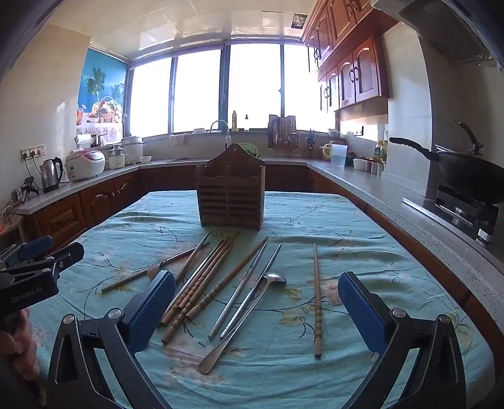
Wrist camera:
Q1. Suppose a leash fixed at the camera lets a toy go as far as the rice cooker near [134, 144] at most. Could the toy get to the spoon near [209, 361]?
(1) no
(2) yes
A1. 2

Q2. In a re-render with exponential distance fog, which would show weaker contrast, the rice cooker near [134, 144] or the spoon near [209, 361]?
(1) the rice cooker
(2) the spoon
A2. 1

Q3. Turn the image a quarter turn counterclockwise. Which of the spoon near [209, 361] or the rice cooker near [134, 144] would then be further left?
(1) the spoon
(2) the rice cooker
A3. 2

